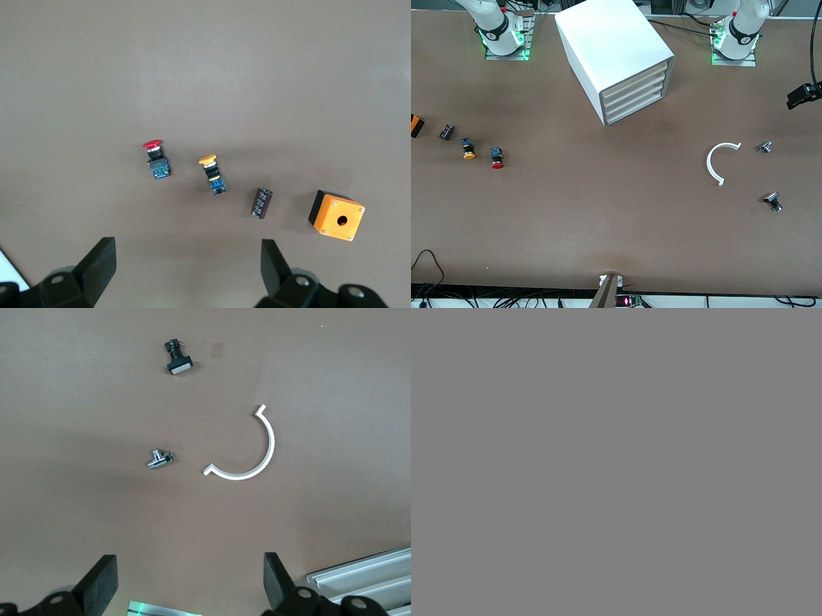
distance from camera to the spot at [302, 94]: 20.0 in.
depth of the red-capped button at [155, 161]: 20.1 in.
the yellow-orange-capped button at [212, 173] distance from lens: 20.2 in.
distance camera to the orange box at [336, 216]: 19.4 in.
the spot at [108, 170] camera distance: 21.3 in.
